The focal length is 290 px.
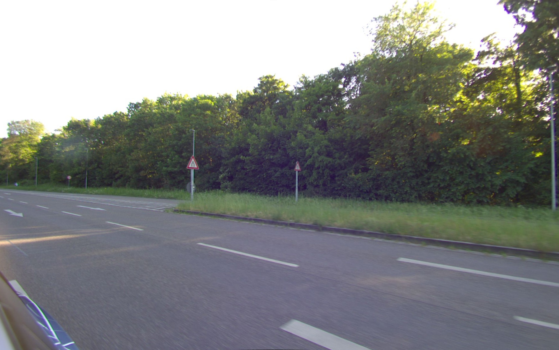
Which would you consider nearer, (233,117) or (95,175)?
(233,117)

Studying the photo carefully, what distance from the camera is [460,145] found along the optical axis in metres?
21.3

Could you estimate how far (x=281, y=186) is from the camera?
29434mm

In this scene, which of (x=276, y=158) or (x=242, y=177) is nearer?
(x=276, y=158)

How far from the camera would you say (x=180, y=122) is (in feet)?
135

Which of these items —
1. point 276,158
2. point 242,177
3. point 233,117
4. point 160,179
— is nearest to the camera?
point 276,158

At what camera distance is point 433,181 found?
2173cm

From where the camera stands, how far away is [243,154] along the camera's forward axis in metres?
36.3

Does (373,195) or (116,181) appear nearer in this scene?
(373,195)

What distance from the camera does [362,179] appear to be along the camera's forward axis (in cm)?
2462

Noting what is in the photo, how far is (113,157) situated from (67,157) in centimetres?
1942

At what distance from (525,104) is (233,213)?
2674 cm

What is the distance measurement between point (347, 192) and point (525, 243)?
19.1m

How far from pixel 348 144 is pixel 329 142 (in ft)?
6.41

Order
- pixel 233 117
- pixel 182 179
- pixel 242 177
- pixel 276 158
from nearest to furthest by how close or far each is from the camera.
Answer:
1. pixel 276 158
2. pixel 242 177
3. pixel 182 179
4. pixel 233 117

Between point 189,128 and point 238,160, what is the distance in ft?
42.9

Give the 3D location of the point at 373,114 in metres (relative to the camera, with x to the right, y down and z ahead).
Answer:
(9.44, -5.54, 28.05)

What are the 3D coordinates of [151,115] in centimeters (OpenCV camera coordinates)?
(-2343, -1080, 5521)

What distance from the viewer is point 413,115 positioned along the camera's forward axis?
68.5ft

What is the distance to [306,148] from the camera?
88.7ft

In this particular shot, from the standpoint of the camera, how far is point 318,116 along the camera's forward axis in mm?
32210

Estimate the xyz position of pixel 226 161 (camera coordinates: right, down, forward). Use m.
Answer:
(-6.64, -1.61, 39.63)

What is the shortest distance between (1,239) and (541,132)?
30015mm
